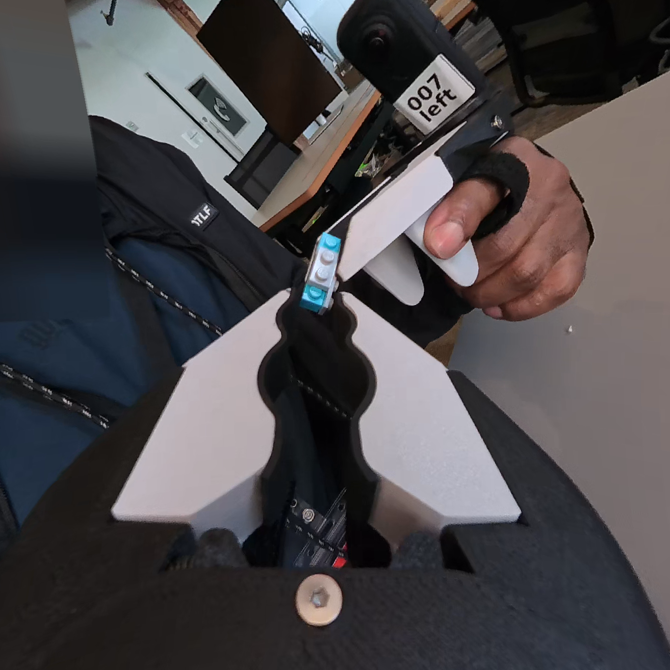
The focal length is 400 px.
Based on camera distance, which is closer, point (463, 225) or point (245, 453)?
point (245, 453)

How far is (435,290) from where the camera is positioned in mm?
315

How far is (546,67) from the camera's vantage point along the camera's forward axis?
4.303 ft

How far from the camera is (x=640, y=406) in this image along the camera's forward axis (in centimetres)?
23.1

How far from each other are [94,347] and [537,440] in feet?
0.979

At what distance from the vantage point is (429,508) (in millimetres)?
67

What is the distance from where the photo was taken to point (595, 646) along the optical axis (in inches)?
2.07

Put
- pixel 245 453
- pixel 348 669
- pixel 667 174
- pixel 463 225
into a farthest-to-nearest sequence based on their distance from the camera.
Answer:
pixel 667 174
pixel 463 225
pixel 245 453
pixel 348 669

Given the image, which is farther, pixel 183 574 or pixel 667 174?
pixel 667 174

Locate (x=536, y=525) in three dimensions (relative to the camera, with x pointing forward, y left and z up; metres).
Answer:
(0.066, -0.032, -0.031)

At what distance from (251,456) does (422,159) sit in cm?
14.4

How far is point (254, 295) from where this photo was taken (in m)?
0.330

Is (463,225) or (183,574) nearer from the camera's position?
(183,574)

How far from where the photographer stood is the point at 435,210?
168 millimetres

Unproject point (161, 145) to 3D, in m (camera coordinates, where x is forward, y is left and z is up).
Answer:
(0.376, 0.170, 0.186)

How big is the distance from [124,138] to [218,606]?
0.407 m

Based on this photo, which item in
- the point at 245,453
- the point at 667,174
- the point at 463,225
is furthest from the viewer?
the point at 667,174

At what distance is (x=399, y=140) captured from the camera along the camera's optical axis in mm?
2110

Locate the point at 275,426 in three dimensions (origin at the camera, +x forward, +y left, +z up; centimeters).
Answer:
(7.9, 1.2, -1.8)

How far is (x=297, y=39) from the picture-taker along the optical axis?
193.6cm

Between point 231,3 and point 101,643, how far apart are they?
8.328 feet

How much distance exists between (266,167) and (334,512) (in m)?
2.397

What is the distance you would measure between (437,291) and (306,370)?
0.444 feet
